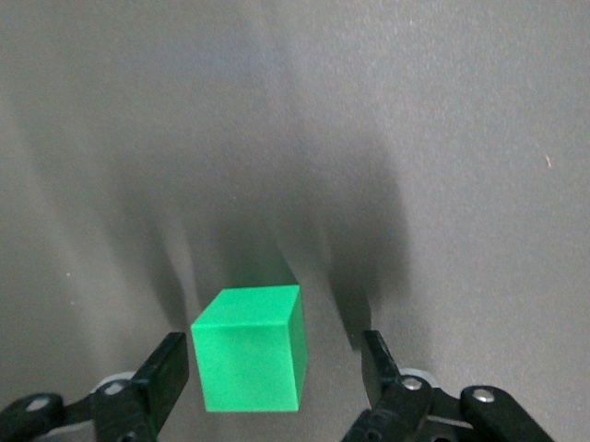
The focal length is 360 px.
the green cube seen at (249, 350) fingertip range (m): 0.047
